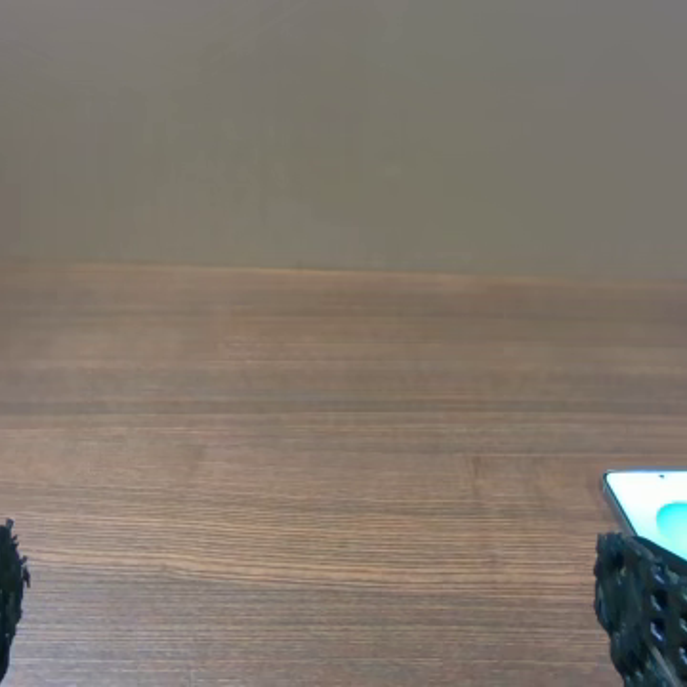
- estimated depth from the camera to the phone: 0.336 m
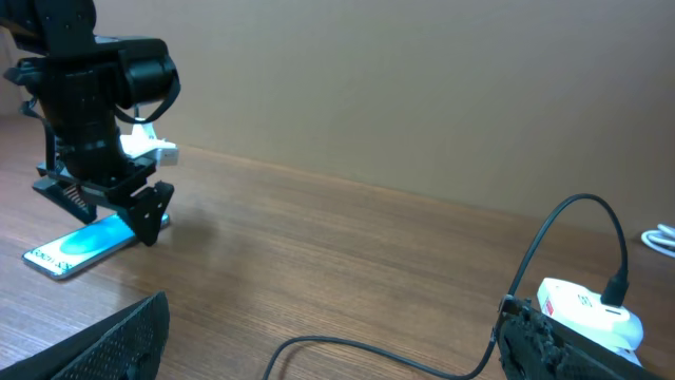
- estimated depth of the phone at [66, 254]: 0.372 m
